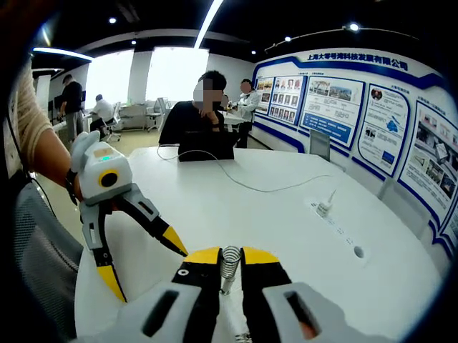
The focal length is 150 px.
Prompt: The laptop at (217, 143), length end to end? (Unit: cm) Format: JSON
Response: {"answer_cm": 20.9}

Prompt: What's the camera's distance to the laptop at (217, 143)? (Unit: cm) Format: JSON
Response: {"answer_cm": 56.1}

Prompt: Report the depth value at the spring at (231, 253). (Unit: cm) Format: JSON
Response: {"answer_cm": 11.5}

